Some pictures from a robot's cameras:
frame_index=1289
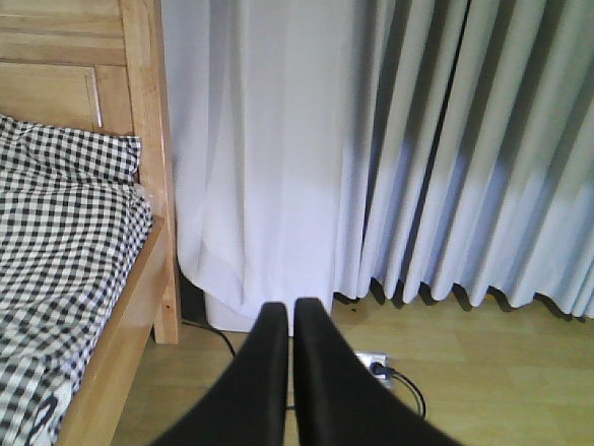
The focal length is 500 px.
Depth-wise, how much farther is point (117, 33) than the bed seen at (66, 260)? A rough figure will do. 0.15 metres
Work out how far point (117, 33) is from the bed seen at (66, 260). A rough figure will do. 0.45 metres
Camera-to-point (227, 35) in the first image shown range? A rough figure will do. 1.07 metres
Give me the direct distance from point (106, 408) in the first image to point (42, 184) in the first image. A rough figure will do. 0.42 metres
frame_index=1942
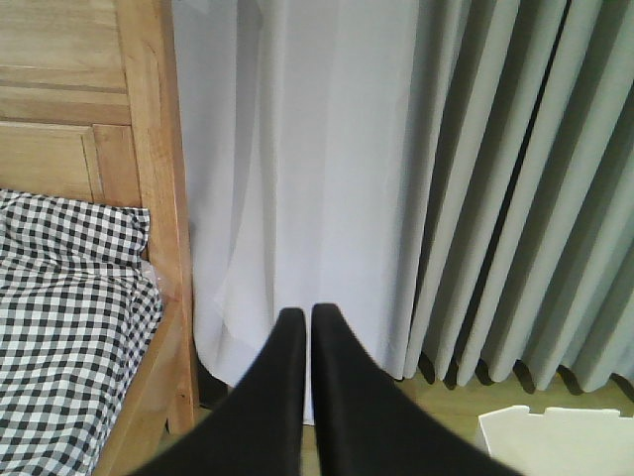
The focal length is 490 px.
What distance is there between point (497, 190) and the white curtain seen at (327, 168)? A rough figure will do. 0.38 metres
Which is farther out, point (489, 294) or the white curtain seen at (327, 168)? point (489, 294)
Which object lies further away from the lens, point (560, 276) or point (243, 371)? point (560, 276)
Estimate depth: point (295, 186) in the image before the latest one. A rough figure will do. 1.21 metres
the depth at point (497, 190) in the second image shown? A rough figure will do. 1.03 metres
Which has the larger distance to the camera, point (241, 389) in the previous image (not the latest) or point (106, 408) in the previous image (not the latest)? point (106, 408) in the previous image (not the latest)
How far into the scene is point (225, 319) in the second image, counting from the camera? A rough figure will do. 1.02 metres
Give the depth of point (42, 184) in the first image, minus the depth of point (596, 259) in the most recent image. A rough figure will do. -0.18 metres
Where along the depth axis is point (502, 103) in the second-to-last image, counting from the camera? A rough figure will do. 1.24 metres
